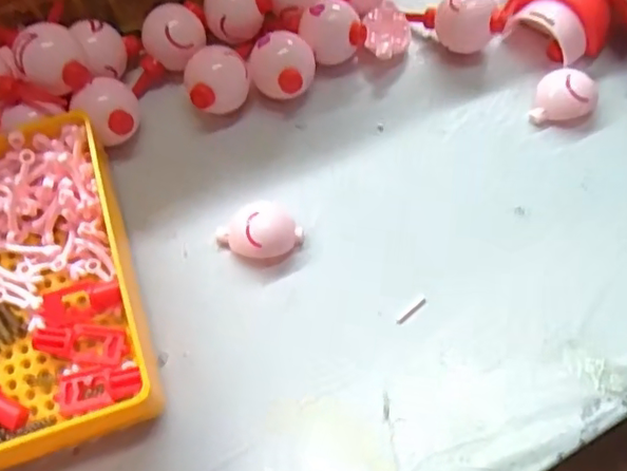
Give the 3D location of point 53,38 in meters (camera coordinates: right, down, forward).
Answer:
(-0.129, -0.097, 0.306)

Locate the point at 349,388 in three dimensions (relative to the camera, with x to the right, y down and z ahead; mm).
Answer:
(16, 67, 273)

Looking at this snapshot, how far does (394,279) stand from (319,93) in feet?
0.392

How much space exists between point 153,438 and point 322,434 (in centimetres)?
7.3

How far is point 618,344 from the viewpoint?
0.912ft

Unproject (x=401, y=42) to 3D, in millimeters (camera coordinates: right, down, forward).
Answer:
(50, -109, 351)

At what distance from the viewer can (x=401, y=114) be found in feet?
1.113

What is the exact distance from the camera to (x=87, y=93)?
1.034 ft

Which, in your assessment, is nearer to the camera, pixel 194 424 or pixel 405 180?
pixel 194 424

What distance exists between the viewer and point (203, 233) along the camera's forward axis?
1.024 ft

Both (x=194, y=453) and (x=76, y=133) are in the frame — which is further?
(x=76, y=133)

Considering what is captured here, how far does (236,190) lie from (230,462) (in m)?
0.135

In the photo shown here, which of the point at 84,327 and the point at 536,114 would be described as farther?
the point at 536,114

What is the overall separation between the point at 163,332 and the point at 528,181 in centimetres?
19.6

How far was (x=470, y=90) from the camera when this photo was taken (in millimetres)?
346

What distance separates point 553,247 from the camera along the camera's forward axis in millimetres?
301

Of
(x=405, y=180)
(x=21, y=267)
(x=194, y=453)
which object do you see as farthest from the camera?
(x=405, y=180)

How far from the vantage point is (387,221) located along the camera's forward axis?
1.015 feet

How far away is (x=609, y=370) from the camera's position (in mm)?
273

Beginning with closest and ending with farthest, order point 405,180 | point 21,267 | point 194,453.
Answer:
1. point 194,453
2. point 21,267
3. point 405,180

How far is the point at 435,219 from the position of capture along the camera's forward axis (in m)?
0.308

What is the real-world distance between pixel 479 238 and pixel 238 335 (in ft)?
0.413
